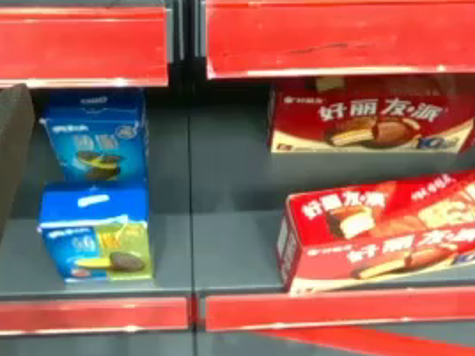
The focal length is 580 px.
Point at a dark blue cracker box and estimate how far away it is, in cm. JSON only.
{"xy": [91, 117], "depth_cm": 58.2}
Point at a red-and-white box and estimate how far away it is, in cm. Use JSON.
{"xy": [383, 231], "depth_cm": 54.1}
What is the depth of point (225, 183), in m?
0.681
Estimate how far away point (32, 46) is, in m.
0.288
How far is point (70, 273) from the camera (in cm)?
57.9
